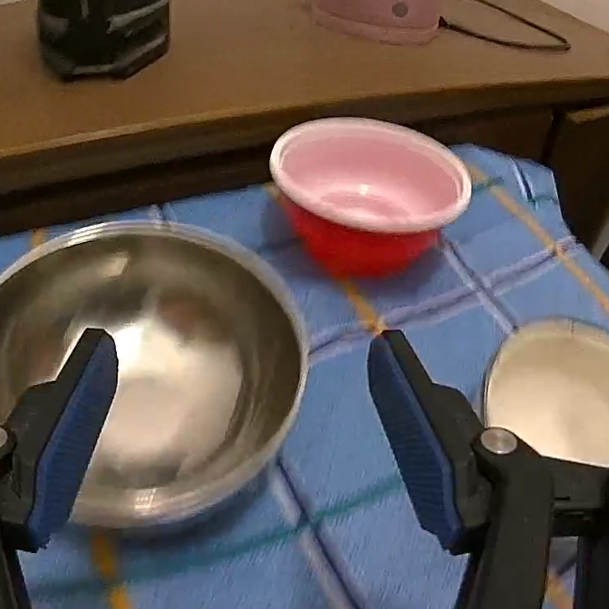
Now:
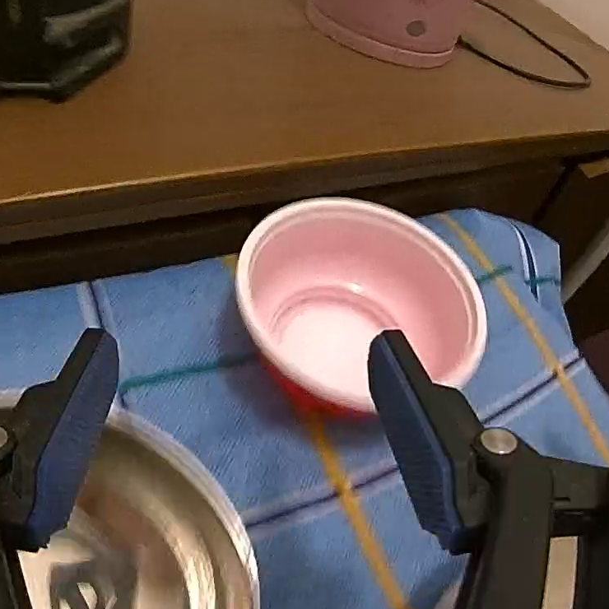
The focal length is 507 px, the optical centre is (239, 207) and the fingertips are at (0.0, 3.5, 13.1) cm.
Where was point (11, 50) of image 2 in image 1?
[81, 41]
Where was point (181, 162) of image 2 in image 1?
[225, 105]
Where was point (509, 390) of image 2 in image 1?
[511, 263]
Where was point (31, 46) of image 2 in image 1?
[98, 36]
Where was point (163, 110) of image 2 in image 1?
[204, 79]
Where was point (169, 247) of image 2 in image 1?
[218, 180]
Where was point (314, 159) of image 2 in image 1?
[328, 100]
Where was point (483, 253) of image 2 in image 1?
[478, 171]
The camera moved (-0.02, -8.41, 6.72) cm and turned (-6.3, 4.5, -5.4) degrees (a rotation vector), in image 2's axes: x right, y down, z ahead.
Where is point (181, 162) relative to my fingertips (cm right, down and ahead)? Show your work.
Same point in image 1: (225, 105)
Lens distortion: small
With the camera's turn undone = (225, 105) rotated by (6.3, -4.5, 5.4) degrees = (197, 42)
Shift in y = 42 - 162 = -120 px
Pixels from centre = 42 - 207 = -165 px
Depth = (focal length * move down - pixels from centre * move ahead) / shift = (507 * (-8.41) - (-165) * 6.72) / (-120) = (-4263.87 - (-1108.8)) / (-120) = -3155.07 / (-120) = 26.3 cm
Right of the camera = (x - centre x) * depth / focal length = (181 - 239) * 26.3 / 507 = -3.0 cm
Down from the camera = (y - centre y) * depth / focal length = (162 - 207) * 26.3 / 507 = -2.3 cm
From the fingertips = (right, down, depth) - fingertips = (-3.0, -2.3, 26.3) - (0.0, 3.5, 13.1) = (-3.0, -5.8, 13.2) cm
Between the fingers? no
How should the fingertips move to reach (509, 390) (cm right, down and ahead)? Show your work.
Same point in image 1: (511, 263)
Lens distortion: too large to triangulate
Estimated depth ~ 24.5 cm
Right of the camera ~ 15.4 cm
Down from the camera ~ 10.4 cm
From the fingertips = (right, down, depth) - fingertips = (15.4, 10.4, 24.5) - (0.0, 3.5, 13.1) = (15.4, 6.9, 11.4) cm
Between the fingers? no
